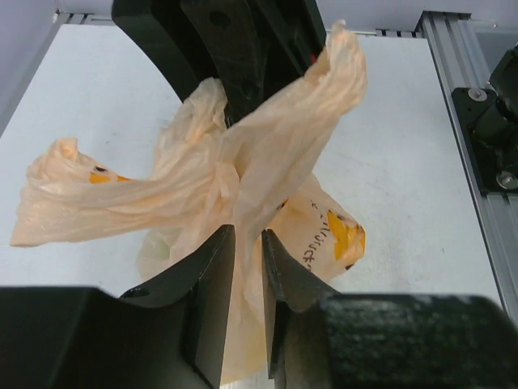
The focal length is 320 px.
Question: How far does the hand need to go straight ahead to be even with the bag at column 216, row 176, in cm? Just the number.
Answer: 1.8

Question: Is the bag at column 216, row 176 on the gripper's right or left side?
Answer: left

